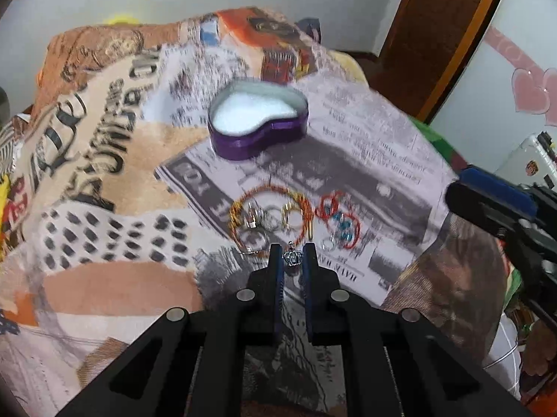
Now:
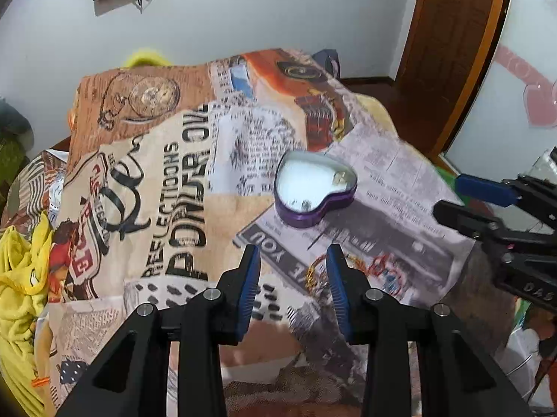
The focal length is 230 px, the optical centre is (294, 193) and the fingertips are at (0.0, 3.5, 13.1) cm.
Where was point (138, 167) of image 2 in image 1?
[82, 106]
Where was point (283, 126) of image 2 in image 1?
[236, 62]
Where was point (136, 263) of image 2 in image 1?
[53, 194]
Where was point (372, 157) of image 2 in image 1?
[334, 95]
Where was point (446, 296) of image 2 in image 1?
[422, 257]
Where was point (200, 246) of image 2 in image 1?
[114, 173]
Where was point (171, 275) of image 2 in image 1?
[75, 201]
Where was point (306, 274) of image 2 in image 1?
[231, 211]
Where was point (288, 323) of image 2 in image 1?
[194, 271]
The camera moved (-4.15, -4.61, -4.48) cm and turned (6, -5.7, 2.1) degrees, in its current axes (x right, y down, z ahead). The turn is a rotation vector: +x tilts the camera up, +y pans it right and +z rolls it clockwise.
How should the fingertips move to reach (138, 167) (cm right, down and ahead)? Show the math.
In image 1: (82, 106)
Lens distortion: too large to triangulate
Depth ≈ 26.5 cm
Right of the camera ≈ -21.8 cm
Down from the camera ≈ -3.6 cm
From the fingertips = (right, down, depth) - fingertips = (-21.8, -3.6, 26.5) - (0.0, 3.5, 13.1) = (-21.8, -7.1, 13.4) cm
Between the fingers? no
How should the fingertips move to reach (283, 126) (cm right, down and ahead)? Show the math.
In image 1: (236, 62)
Lens distortion: too large to triangulate
Depth ≈ 34.7 cm
Right of the camera ≈ -1.7 cm
Down from the camera ≈ -10.5 cm
From the fingertips = (right, down, depth) - fingertips = (-1.7, -10.5, 34.7) - (0.0, 3.5, 13.1) = (-1.7, -14.0, 21.6) cm
Between the fingers? no
